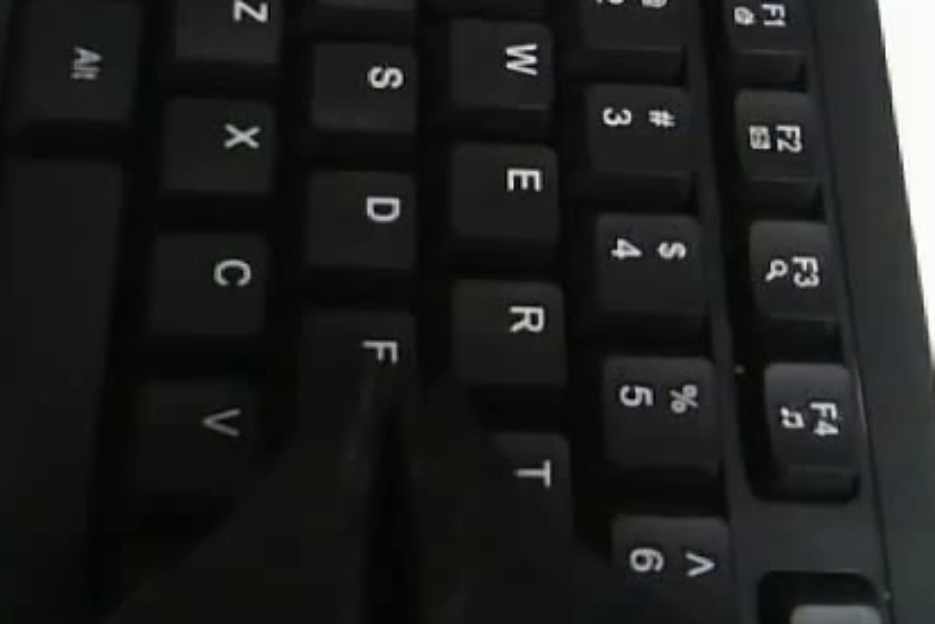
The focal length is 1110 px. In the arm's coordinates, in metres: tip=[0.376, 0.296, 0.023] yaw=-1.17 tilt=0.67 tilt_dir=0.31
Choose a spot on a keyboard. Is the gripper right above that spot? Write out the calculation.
Keyboard: at (242, 41)
Where the gripper would land: (374, 512)
Offset right in the picture ~ -0.020 m
Offset up in the picture ~ 0.062 m
Picture right, in the arm's axes = (cos(yaw), sin(yaw)) = (cos(-1.17), sin(-1.17)) = (0.390, -0.921)
Picture up, in the arm's axes = (-sin(yaw), cos(yaw)) = (0.921, 0.390)
Move = offset right * picture right + offset up * picture up = -0.020 * (0.390, -0.921) + 0.062 * (0.921, 0.390) = (0.049, 0.043) m
Target = tip + move = (0.376, 0.296) + (0.049, 0.043) = (0.425, 0.339) m
Length of the move = sqrt(0.049**2 + 0.043**2) = 0.065 m
Lined up (within 0.02 m)? 0.065 >= 0.02, so no
